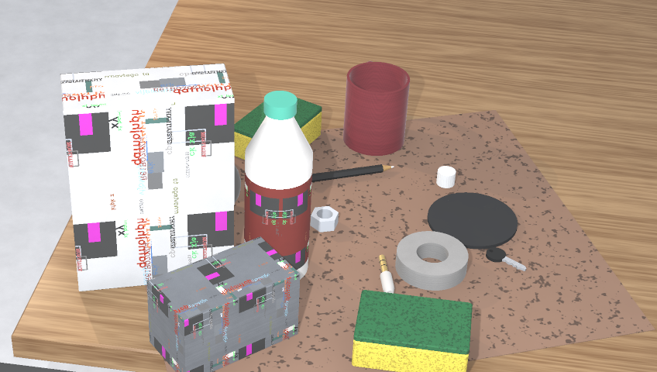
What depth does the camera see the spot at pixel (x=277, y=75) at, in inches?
61.8
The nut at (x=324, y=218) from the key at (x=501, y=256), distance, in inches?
7.3
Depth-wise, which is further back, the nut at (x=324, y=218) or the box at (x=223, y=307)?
nut
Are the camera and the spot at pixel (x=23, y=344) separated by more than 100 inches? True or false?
False
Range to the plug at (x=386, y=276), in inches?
48.8
